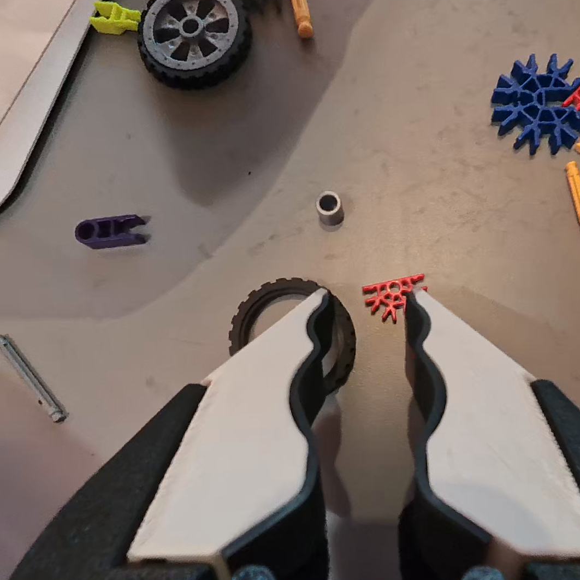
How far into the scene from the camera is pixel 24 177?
0.207 m

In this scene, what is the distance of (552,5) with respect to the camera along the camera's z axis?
0.562 ft

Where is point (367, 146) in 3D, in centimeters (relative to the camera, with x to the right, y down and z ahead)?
(3.3, -5.4, 17.4)

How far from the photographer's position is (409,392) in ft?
0.475

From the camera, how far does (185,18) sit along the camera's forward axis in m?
0.201

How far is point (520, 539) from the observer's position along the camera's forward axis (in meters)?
0.054

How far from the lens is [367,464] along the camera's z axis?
0.466ft

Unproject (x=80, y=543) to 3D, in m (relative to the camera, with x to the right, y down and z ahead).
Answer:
(-0.029, 0.037, 0.067)

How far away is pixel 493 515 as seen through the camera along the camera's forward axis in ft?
0.192

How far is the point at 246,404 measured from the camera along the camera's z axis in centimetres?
9.0

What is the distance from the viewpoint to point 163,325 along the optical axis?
175 mm
